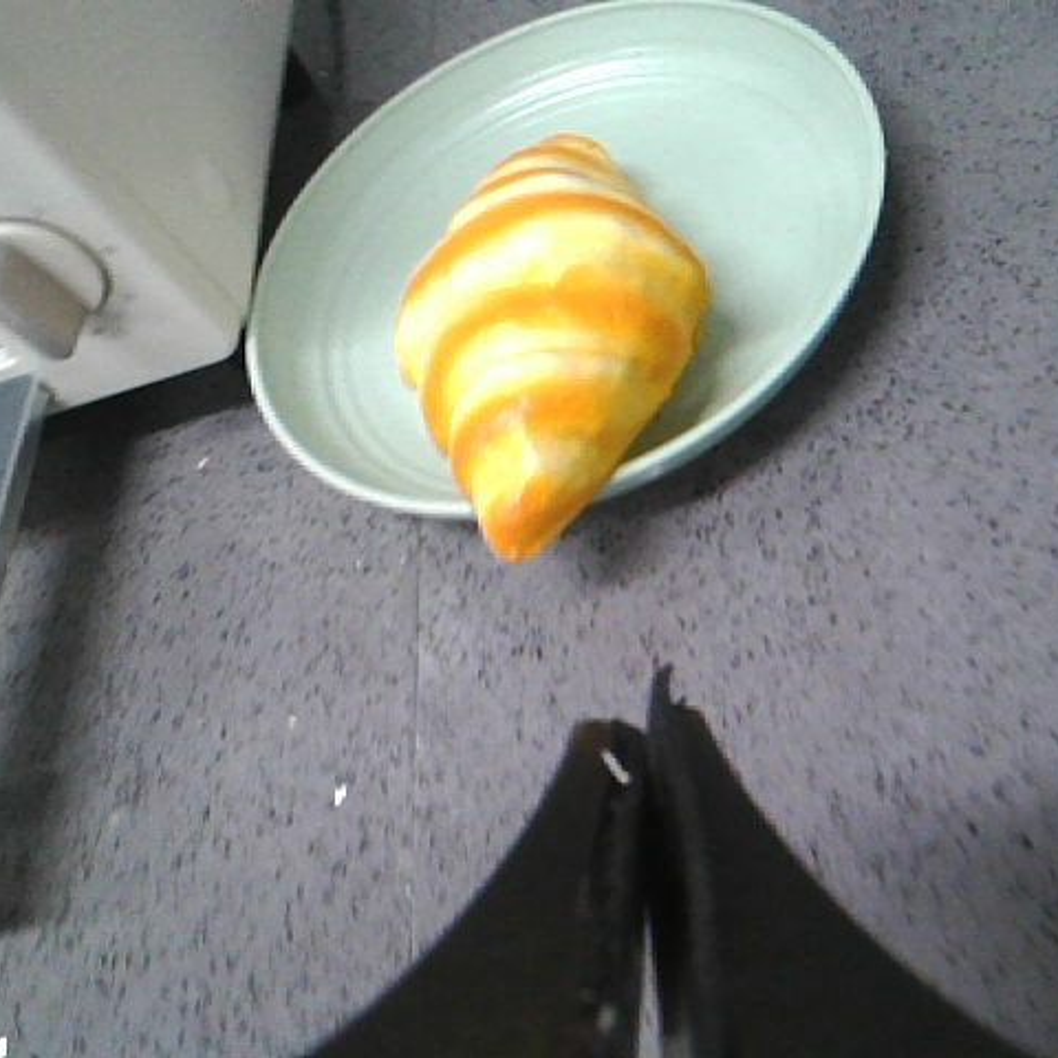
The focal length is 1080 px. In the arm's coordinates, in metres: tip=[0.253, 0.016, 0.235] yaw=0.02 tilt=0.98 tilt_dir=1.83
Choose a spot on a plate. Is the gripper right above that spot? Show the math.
Plate: at (724, 104)
Spot straight below the gripper: (870, 991)
Error right in the picture: about -0.007 m
Error up in the picture: about 0.256 m
Picture right, in the arm's axes = (cos(yaw), sin(yaw)) = (cos(0.02), sin(0.02)) = (1.000, 0.020)
Picture up, in the arm's axes = (-sin(yaw), cos(yaw)) = (-0.020, 1.000)
Move = error right * picture right + error up * picture up = -0.007 * (1.000, 0.020) + 0.256 * (-0.020, 1.000) = (-0.012, 0.256) m
Target = tip + move = (0.253, 0.016) + (-0.012, 0.256) = (0.241, 0.272) m
Length of the move = sqrt((-0.012)^2 + 0.256^2) = 0.256 m
Lined up (within 0.02 m)? 0.256 >= 0.02, so no
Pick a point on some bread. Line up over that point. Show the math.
Bread: at (552, 314)
Spot straight below the gripper: (870, 991)
Error right in the picture: about -0.041 m
Error up in the picture: about 0.137 m
Picture right, in the arm's axes = (cos(yaw), sin(yaw)) = (cos(0.02), sin(0.02)) = (1.000, 0.020)
Picture up, in the arm's axes = (-sin(yaw), cos(yaw)) = (-0.020, 1.000)
Move = error right * picture right + error up * picture up = -0.041 * (1.000, 0.020) + 0.137 * (-0.020, 1.000) = (-0.044, 0.136) m
Target = tip + move = (0.253, 0.016) + (-0.044, 0.136) = (0.209, 0.152) m
Length of the move = sqrt((-0.044)^2 + 0.136^2) = 0.143 m
Lined up before moving (within 0.02 m)? 0.143 >= 0.02, so no
